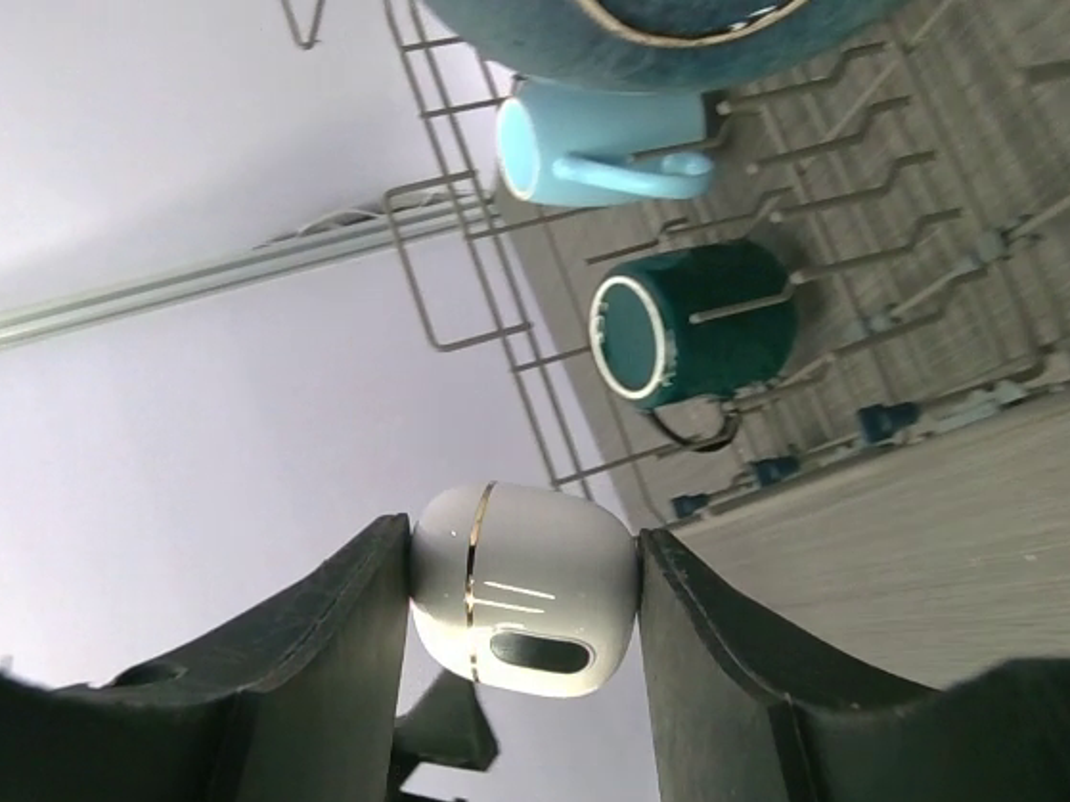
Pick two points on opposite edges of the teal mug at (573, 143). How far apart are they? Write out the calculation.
Actual size ≈ 11.9 cm
Endpoints: (496, 143), (699, 143)
Size in the image = 699 − 496 = 203 px
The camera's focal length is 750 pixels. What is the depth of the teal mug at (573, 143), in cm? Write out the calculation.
Distance = focal length × actual size / size in the image = 750 × 11.9 / 203 = 44.0 cm
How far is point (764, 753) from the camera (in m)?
0.066
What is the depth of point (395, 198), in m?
0.936
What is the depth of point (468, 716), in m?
0.450
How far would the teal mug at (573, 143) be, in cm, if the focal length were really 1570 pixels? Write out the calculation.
Distance = focal length × actual size / size in the image = 1570 × 11.9 / 203 = 92.0 cm
